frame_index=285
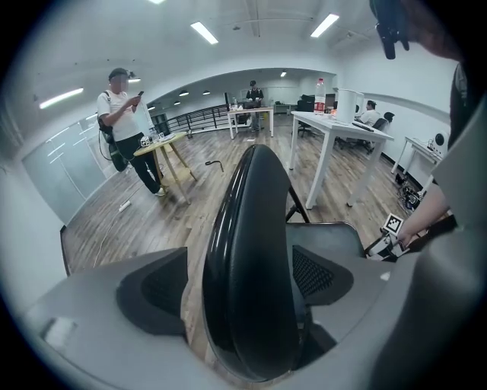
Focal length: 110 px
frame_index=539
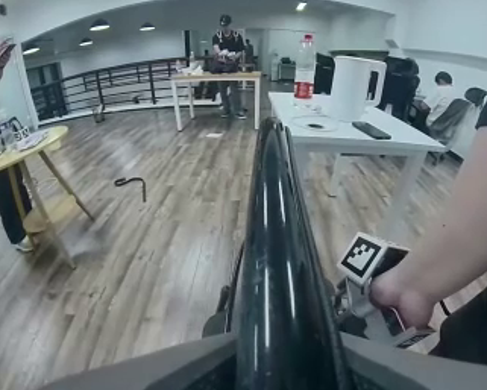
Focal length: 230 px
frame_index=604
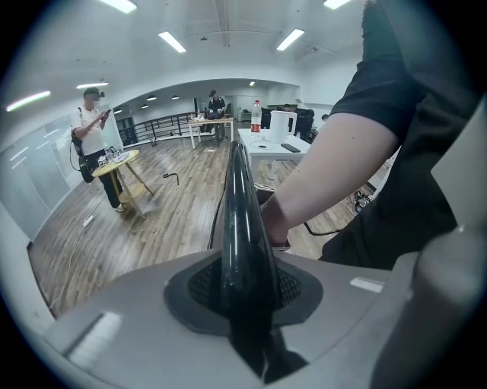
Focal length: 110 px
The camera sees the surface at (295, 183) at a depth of 0.17 m.
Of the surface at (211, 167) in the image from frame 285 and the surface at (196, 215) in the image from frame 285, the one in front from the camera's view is the surface at (196, 215) in the image from frame 285.
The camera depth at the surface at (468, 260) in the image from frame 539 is 0.17 m.
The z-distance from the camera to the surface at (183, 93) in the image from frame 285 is 4.02 m.
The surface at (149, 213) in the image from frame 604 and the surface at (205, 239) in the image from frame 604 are 0.89 m apart.
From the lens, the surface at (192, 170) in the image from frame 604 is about 2.06 m away.
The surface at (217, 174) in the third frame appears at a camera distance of 1.93 m.
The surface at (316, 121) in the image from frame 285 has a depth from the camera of 0.62 m.
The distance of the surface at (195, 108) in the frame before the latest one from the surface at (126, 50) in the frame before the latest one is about 2.32 m.
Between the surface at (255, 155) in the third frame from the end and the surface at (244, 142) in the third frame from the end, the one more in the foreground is the surface at (255, 155) in the third frame from the end.
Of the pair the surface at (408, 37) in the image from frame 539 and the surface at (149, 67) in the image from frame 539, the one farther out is the surface at (149, 67) in the image from frame 539.
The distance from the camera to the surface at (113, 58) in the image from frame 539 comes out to 4.68 m.
